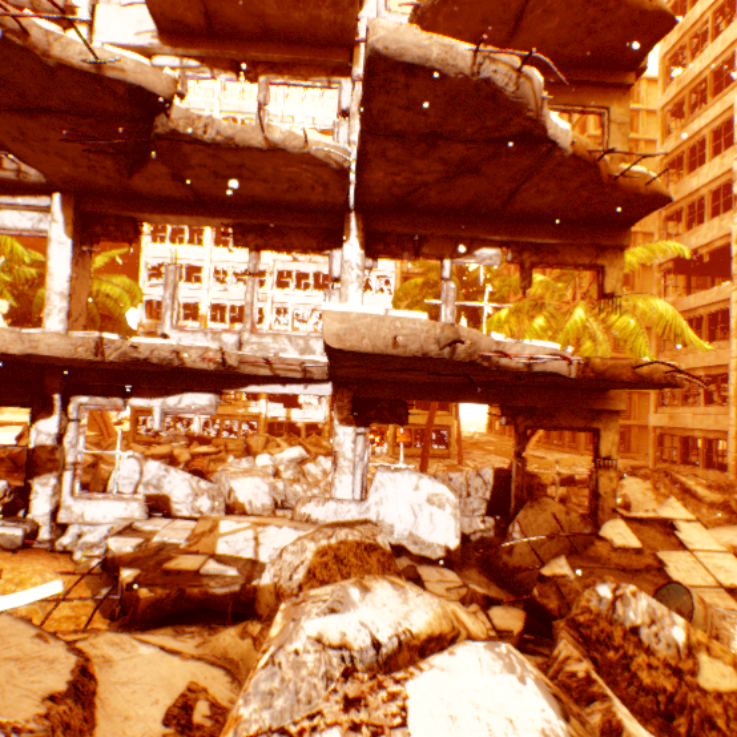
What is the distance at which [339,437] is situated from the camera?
7.30 metres

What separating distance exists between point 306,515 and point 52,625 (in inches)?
145

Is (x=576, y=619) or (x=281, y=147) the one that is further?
(x=281, y=147)

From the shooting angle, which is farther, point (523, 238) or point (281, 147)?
point (523, 238)

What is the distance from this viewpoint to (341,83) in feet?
26.5

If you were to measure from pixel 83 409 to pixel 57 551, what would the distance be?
2.42m

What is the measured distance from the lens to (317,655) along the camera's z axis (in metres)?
2.09

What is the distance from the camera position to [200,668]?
3167mm

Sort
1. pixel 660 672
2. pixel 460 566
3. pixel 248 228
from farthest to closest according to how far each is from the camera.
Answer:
pixel 248 228 → pixel 460 566 → pixel 660 672

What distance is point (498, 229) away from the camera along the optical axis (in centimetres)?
788

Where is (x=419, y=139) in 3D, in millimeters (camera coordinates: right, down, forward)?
(636, -2892, 5589)

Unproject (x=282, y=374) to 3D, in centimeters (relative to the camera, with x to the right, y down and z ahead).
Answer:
(-140, 11, 684)

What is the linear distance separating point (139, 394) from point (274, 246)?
11.7ft

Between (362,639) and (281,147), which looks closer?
(362,639)

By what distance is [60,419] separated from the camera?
275 inches

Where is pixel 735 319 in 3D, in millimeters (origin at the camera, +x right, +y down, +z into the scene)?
(16175, -2077, 19579)

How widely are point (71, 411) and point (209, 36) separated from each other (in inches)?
276

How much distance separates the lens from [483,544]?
740cm

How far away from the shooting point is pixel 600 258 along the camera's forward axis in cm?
814

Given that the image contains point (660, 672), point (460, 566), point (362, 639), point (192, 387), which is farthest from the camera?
point (192, 387)

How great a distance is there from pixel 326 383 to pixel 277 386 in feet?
2.81

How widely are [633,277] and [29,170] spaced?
46962 millimetres

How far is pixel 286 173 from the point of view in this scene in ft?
20.3
